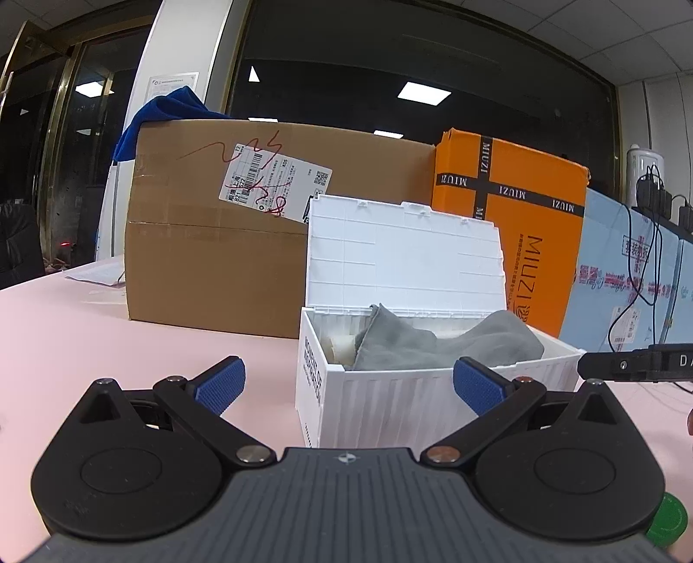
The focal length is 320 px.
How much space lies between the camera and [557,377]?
20.4cm

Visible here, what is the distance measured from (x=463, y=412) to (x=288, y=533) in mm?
172

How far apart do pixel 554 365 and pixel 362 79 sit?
13.070 feet

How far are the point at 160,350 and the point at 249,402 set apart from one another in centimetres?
15.0

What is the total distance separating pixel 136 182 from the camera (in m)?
0.35

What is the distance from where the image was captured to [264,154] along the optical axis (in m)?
0.38

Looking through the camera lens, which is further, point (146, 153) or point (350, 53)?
point (350, 53)

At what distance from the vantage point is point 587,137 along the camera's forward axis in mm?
2553

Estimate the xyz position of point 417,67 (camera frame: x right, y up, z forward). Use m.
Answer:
(0.760, 2.336, 2.916)

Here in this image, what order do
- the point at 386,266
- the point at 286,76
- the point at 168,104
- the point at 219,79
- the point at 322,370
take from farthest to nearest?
1. the point at 286,76
2. the point at 219,79
3. the point at 168,104
4. the point at 386,266
5. the point at 322,370

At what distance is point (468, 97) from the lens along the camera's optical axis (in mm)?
3445

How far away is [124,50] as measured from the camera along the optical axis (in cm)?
168.5

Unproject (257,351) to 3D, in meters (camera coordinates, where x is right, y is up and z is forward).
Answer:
(-0.111, -0.085, 0.385)

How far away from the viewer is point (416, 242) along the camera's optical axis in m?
0.30

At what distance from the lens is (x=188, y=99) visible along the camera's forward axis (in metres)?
0.36

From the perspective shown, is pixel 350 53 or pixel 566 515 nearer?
pixel 566 515

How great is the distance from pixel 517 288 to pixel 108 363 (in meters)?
0.48

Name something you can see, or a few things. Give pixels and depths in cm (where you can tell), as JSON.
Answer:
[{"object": "orange carton", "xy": [537, 234], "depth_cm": 34.5}, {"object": "grey cloth", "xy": [438, 347], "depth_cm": 24.8}, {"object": "green cap", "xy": [669, 518]}, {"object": "light blue carton", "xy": [600, 253], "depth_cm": 41.9}, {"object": "blue cloth", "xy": [165, 113], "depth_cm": 33.7}, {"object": "white plastic box", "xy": [390, 399], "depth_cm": 16.7}]
